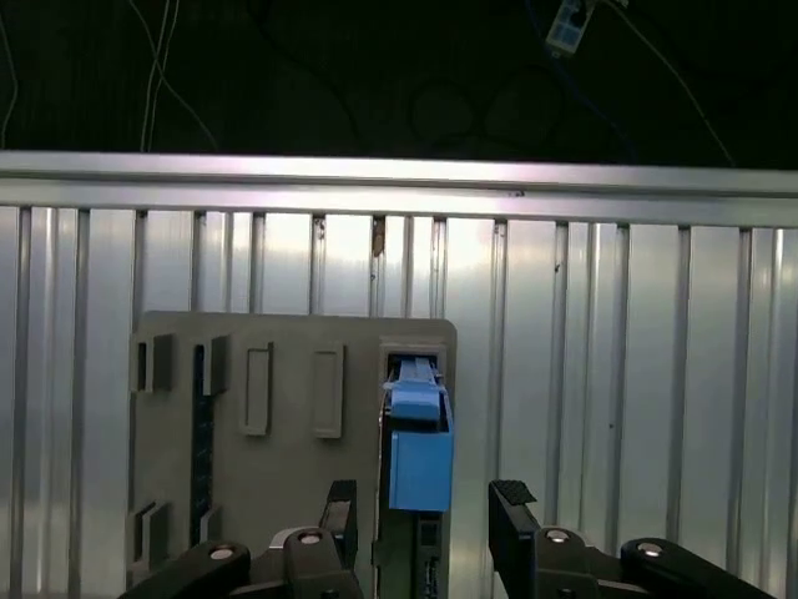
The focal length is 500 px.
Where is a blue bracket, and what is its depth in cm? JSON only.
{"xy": [422, 427], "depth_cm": 16.7}
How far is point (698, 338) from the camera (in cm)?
32.0
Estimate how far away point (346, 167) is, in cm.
32.3
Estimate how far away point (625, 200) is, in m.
0.32
